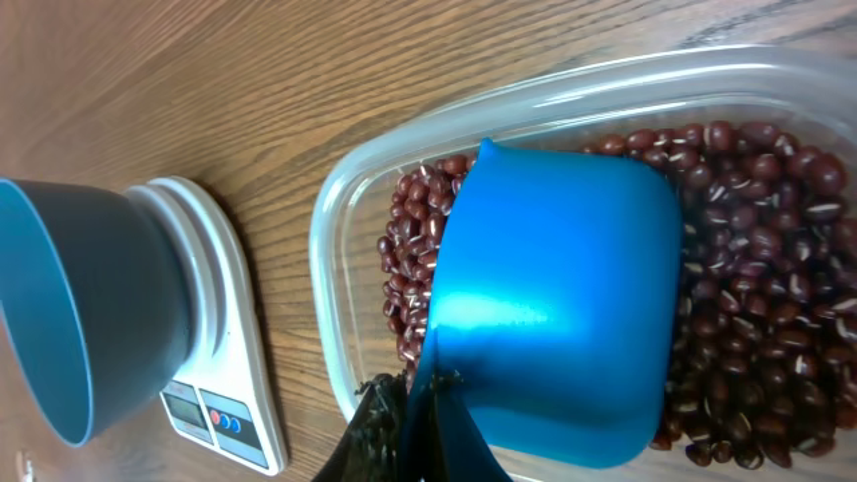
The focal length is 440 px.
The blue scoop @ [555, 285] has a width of 0.052 metres.
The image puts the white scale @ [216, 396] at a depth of 0.322 metres.
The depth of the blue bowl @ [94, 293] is 0.219 metres.
